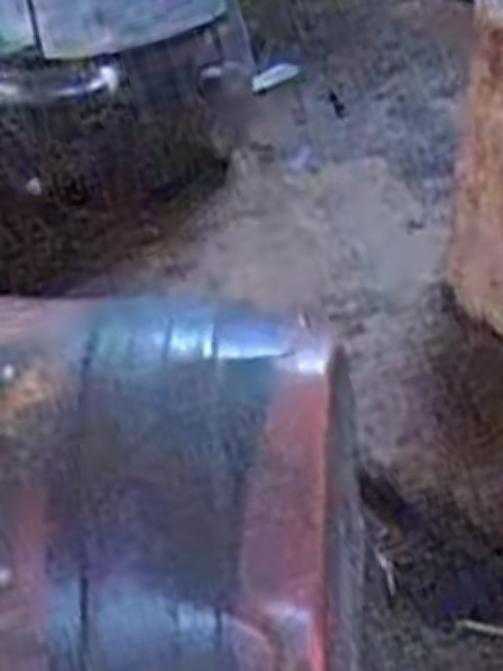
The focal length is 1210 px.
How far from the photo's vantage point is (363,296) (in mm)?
815

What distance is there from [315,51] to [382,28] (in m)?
0.07

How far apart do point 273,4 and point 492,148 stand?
49.9cm

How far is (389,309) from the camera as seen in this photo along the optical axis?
2.638 feet

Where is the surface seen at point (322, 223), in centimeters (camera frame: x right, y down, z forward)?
(5.2, -8.3, 88.8)

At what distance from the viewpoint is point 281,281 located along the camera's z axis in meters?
0.83

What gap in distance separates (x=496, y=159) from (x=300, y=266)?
0.605 feet

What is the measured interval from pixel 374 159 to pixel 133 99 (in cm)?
19.7

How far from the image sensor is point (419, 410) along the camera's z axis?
0.71 meters

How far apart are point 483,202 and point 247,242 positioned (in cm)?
20.7

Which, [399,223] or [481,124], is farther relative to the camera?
[399,223]

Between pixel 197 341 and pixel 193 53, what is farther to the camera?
pixel 193 53

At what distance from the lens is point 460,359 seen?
748mm

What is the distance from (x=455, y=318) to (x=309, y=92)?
35.1 centimetres

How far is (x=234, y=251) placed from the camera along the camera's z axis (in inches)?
34.25

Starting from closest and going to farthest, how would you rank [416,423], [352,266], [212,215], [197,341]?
[197,341] < [416,423] < [352,266] < [212,215]

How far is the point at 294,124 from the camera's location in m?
1.01

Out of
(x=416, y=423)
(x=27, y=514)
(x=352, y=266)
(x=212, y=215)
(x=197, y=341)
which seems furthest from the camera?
(x=212, y=215)

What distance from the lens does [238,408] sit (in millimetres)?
227

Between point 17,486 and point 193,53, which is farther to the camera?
point 193,53

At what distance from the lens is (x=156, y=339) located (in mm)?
240

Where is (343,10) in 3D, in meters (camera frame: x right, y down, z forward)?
(0.088, -0.314, 1.155)

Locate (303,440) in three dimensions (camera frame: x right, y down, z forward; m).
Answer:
(0.010, 0.019, 0.223)
